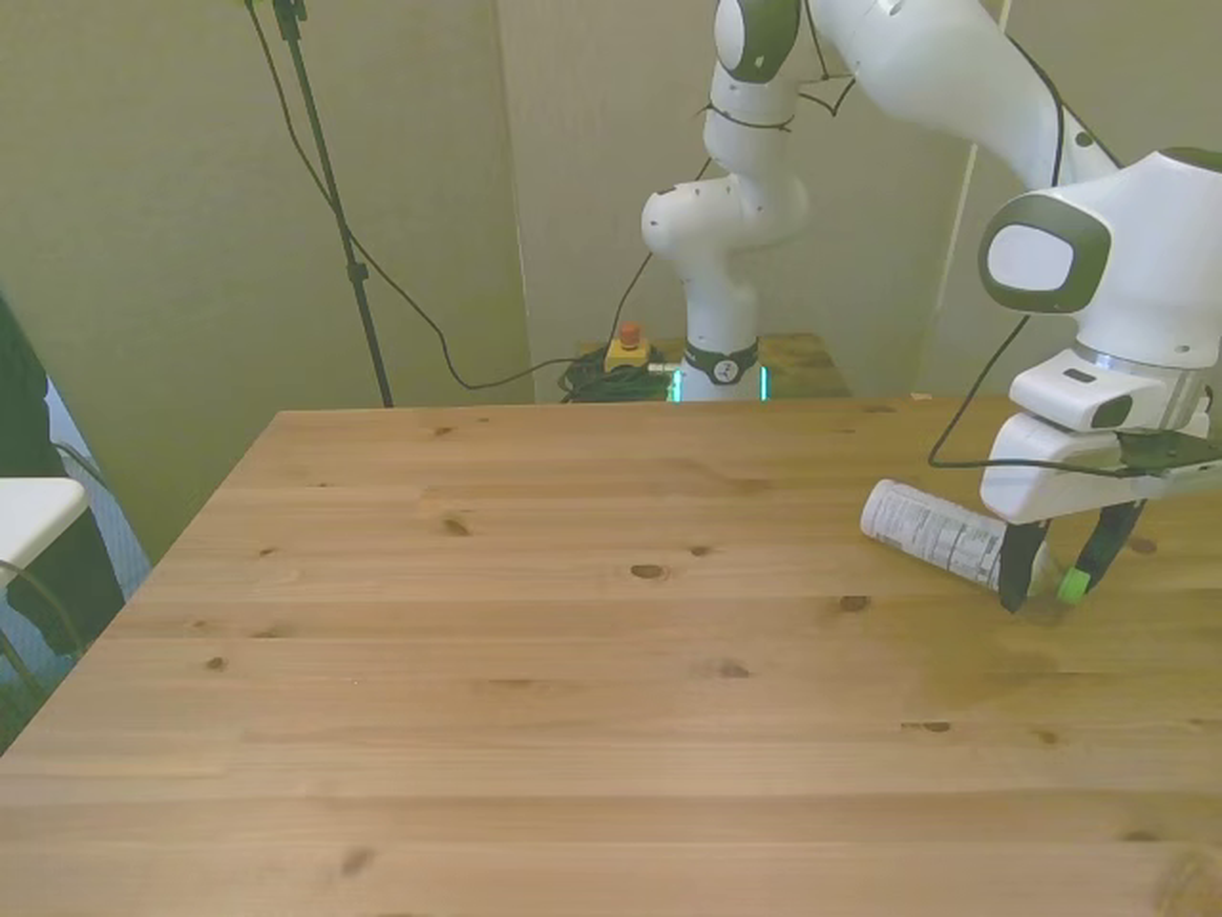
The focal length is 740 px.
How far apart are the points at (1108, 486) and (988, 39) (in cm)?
37.7
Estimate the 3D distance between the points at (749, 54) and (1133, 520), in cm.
55.9
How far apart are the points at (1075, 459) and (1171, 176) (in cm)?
19.3
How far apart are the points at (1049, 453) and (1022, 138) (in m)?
0.32
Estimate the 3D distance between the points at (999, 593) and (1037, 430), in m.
0.16
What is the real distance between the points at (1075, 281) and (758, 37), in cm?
40.2
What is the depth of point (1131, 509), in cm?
60.2
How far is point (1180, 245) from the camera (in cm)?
47.4
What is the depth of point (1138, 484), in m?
0.58
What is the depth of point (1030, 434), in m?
0.53
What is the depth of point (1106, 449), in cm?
54.9
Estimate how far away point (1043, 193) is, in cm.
55.1
